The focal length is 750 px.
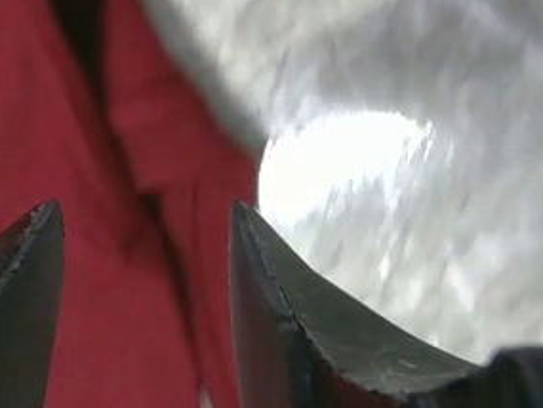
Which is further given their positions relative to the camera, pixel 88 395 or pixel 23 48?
pixel 88 395

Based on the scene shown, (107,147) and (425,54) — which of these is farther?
(107,147)

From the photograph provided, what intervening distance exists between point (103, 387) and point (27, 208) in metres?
0.07

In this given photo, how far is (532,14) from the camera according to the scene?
0.15 m

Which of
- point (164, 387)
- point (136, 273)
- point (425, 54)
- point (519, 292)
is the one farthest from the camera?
point (164, 387)

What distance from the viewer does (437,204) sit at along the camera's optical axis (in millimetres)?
181

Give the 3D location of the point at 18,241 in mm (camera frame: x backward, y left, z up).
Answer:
(-117, 41, -6)

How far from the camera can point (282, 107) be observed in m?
0.18

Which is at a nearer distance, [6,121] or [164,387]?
[6,121]

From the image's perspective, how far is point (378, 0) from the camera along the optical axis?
161 mm

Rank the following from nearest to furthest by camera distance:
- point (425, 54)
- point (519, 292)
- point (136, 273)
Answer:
1. point (425, 54)
2. point (519, 292)
3. point (136, 273)

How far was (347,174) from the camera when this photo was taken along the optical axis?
184 millimetres

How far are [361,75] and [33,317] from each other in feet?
0.30

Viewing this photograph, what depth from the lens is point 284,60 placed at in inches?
6.83

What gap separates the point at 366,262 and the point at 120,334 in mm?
79

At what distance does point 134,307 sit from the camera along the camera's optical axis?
21.7cm

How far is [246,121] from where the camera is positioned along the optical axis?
0.18m

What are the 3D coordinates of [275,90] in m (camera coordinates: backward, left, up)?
(-0.178, -0.001, 0.027)

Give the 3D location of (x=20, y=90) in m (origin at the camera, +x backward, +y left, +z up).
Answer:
(-0.190, 0.067, 0.030)

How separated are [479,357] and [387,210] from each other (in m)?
0.05

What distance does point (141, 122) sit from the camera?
0.18 meters

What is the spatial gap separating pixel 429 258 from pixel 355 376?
123 millimetres
